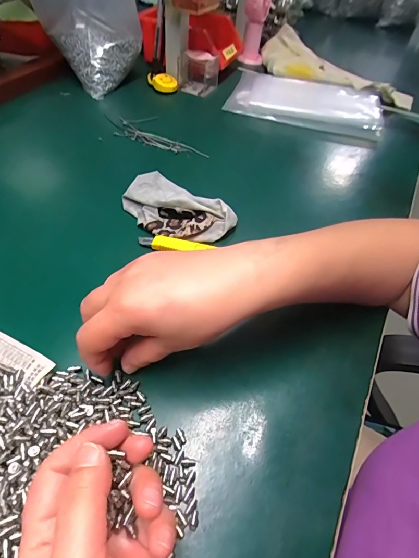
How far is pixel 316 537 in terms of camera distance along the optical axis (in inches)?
8.32

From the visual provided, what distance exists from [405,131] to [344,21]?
38.38 inches

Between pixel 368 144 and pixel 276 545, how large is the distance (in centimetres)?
54.8

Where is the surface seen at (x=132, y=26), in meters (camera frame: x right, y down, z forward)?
(-0.127, -0.418, 0.571)

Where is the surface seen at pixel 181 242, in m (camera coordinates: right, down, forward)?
(-0.030, -0.038, 0.360)

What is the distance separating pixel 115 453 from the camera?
0.609 feet

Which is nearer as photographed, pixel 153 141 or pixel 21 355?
pixel 21 355

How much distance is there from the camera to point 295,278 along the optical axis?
0.229m

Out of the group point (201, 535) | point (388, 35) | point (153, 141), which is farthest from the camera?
point (388, 35)

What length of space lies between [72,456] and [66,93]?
59.6 centimetres

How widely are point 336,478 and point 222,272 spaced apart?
0.160 meters

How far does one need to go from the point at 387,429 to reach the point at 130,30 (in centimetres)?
76.8

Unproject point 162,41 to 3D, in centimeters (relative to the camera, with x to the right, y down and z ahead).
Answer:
(-8.4, -42.5, 61.7)

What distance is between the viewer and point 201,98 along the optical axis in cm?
60.2

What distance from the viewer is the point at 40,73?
0.578 meters

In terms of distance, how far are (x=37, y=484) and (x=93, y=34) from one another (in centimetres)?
65.6

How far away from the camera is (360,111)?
58.6cm

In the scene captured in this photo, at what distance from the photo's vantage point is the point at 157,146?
500mm

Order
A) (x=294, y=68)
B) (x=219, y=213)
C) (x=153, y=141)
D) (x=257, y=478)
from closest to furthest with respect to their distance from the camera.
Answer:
(x=257, y=478), (x=219, y=213), (x=153, y=141), (x=294, y=68)

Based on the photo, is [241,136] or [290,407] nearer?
[290,407]

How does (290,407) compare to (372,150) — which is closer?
(290,407)

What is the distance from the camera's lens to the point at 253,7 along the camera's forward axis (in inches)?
28.04

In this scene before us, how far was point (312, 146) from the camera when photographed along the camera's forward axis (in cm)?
54.0
